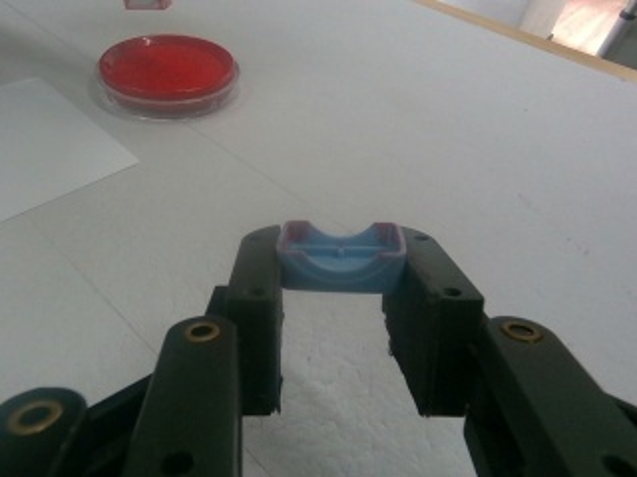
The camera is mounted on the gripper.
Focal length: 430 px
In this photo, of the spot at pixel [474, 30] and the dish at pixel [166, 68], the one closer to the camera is the dish at pixel [166, 68].
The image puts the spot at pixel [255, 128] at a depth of 0.234 m.
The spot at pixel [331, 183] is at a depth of 0.209 m.
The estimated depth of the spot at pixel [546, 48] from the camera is 0.419 m.
